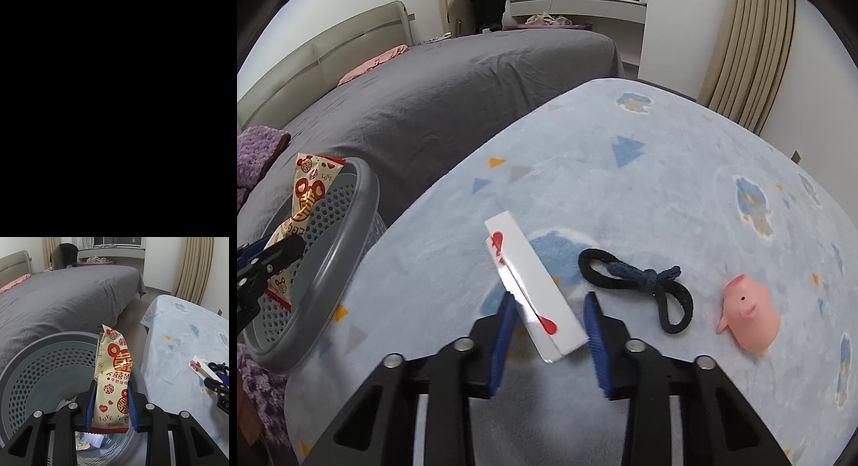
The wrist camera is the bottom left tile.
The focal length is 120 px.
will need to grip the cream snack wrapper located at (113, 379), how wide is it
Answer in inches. 1.3 in
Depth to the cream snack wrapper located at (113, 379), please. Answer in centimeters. 11.3 cm
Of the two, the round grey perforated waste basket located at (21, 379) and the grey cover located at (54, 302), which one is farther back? The grey cover
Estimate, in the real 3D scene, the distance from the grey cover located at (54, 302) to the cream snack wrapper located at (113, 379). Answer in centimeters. 35.7 cm
